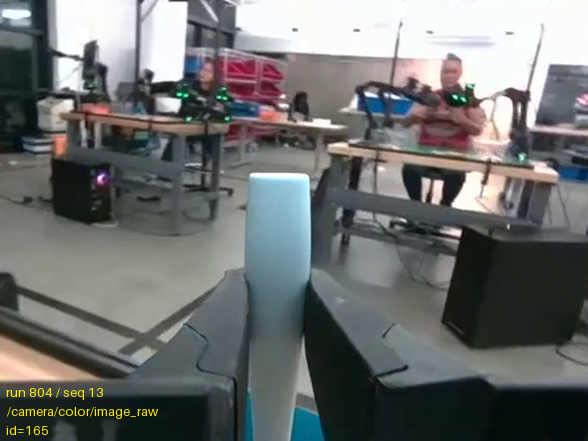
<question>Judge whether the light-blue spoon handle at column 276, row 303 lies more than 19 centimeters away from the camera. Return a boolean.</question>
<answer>False</answer>
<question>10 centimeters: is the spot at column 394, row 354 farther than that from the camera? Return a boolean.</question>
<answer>False</answer>
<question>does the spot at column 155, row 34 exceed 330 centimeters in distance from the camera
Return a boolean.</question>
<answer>True</answer>
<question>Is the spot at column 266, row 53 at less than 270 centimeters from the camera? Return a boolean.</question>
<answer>False</answer>
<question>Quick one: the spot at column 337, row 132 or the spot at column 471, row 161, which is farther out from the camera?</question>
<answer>The more distant is the spot at column 337, row 132.</answer>
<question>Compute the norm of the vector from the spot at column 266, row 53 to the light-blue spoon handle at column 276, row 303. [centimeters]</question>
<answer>About 606 centimeters, straight-line.</answer>
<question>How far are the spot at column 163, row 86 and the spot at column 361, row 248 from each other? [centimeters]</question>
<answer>~210 centimeters</answer>
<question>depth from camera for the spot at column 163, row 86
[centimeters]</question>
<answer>Its depth is about 352 centimeters.</answer>
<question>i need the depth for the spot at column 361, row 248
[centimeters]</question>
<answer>About 330 centimeters.</answer>
